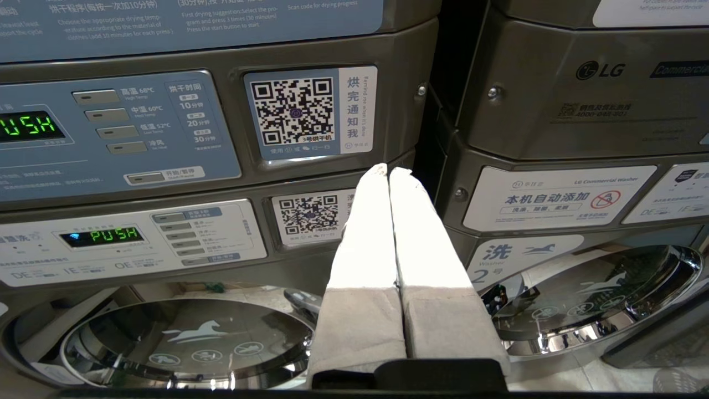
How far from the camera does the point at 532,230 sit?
1.532ft

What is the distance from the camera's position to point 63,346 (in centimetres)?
56.7

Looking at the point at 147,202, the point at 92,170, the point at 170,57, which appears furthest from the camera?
the point at 147,202

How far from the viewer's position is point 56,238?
0.353 m

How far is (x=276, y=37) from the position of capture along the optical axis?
24.3cm

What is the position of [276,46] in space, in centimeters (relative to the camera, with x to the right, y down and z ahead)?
(-5.4, -10.7, 24.7)

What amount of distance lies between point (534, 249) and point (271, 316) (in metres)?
0.416

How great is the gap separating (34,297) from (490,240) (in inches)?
22.28

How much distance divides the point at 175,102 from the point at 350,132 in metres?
0.138

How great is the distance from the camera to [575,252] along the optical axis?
21.80 inches

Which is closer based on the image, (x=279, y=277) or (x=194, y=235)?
(x=194, y=235)

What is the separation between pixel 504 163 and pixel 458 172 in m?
0.053

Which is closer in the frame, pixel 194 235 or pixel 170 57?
pixel 170 57

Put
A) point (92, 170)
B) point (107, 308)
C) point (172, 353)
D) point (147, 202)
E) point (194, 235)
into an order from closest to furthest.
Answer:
point (92, 170) < point (147, 202) < point (194, 235) < point (107, 308) < point (172, 353)

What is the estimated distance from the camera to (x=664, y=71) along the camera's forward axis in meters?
0.298

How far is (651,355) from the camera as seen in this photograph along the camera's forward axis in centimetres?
108.8

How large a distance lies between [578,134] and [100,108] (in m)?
0.405

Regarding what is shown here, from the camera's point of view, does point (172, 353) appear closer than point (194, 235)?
No

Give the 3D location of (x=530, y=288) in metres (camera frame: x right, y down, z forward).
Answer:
(0.309, 0.150, 0.638)

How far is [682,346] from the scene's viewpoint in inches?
40.23

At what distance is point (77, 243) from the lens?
36.3 cm

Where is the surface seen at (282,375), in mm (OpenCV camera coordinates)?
(-156, 369, 781)

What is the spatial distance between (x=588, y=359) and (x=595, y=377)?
13.6cm
